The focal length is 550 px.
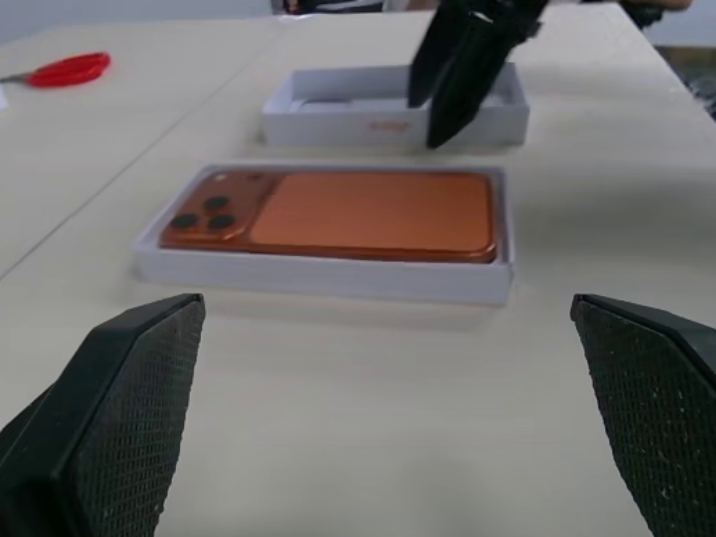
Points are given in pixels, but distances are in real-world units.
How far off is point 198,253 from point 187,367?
0.16m

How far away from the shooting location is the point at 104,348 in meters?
0.07

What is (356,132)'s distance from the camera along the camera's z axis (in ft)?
1.21

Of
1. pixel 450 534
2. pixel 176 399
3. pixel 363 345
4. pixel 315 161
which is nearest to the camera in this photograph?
pixel 176 399

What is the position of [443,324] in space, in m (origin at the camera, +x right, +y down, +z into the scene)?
(0.035, 0.023, 0.224)

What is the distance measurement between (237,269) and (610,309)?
187 millimetres

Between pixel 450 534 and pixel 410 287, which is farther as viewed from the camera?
pixel 410 287

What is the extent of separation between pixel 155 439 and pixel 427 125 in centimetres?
31.3

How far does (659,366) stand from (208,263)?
0.682 ft

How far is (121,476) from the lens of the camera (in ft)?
0.21

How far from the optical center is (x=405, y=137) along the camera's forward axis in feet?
1.19

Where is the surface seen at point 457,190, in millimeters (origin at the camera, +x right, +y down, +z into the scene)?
(50, -40, 277)

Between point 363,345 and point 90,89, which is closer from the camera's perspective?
point 363,345

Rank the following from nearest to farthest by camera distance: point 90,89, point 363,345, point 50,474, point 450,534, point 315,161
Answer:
point 50,474, point 450,534, point 363,345, point 315,161, point 90,89

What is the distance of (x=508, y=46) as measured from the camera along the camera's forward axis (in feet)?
0.97

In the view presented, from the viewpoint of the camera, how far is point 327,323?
23.0 centimetres

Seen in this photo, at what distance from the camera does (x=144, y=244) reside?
0.869 feet

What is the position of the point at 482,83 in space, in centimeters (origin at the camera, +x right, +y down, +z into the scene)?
(7.0, -10.3, 30.5)

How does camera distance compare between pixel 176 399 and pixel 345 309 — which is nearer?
pixel 176 399

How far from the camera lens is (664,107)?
0.39 metres

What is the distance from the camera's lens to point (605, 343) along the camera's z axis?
0.304 ft

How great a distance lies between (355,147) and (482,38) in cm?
11.3

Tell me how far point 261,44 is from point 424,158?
0.36 metres
